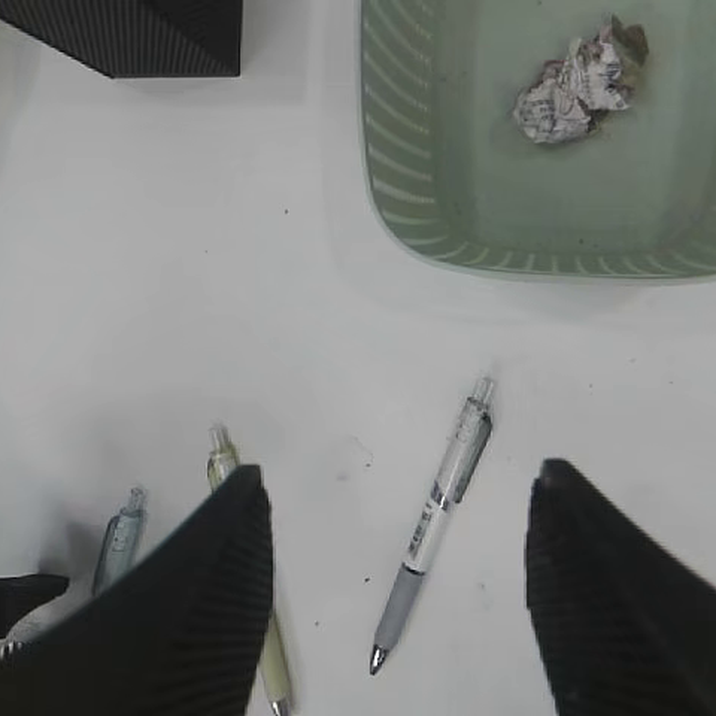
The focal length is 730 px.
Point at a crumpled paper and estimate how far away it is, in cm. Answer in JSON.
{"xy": [578, 93], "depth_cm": 30.8}
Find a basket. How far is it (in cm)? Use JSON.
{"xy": [592, 254], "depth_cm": 32.3}
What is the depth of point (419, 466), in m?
0.35
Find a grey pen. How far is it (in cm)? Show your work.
Pixel: (436, 515)
Opposite edges: (380, 670), (492, 379)
Span in the image = sqrt((492 - 380)^2 + (670 - 379)^2) = 312 px
Actual span: about 15.0 cm
Distance = focal length * actual span / span in the image = 730 * 15.0 / 312 = 35.1 cm
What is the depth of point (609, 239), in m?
0.32
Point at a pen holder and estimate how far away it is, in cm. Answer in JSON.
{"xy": [132, 30], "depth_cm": 29.5}
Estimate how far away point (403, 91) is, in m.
0.30
